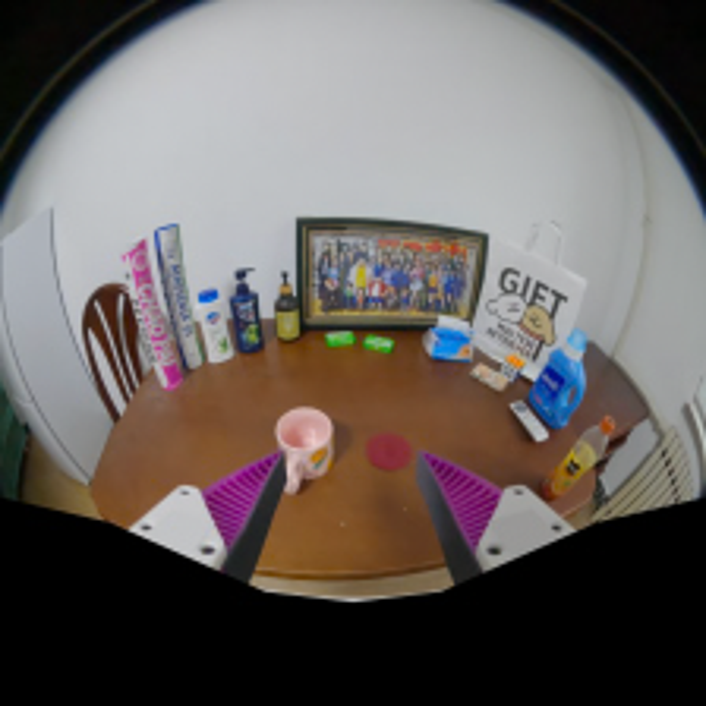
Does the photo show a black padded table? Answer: no
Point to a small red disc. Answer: 389,455
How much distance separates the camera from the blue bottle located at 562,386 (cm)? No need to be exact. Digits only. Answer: 53
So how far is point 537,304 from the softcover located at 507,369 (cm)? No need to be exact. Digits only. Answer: not in frame
